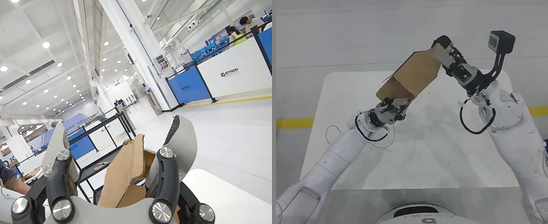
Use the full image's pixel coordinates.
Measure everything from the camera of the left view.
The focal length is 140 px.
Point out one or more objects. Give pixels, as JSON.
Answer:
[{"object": "carton", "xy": [124, 171]}]

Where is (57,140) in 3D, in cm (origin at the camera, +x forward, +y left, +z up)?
(9.7, 6.1, -2.3)

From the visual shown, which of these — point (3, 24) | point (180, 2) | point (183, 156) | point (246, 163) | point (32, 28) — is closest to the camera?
point (183, 156)

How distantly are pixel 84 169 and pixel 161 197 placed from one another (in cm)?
195.1

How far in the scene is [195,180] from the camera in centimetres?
64.2

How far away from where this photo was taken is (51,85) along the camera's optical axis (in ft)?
17.588

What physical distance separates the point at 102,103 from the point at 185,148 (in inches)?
245.36

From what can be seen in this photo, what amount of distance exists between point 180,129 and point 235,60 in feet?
10.753

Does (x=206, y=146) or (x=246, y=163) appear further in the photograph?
(x=206, y=146)

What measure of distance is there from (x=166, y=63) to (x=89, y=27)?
2.620 meters

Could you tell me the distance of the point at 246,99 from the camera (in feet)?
9.246

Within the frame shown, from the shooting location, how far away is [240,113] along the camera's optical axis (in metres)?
2.475

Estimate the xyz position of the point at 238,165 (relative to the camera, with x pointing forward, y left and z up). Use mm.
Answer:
(1465, -1070, -560)

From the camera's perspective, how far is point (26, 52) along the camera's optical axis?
3.395 meters

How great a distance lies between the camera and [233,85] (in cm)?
294.7

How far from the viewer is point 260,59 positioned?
92.64 inches

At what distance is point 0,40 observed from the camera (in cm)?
265.2

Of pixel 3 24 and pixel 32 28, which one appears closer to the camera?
pixel 3 24
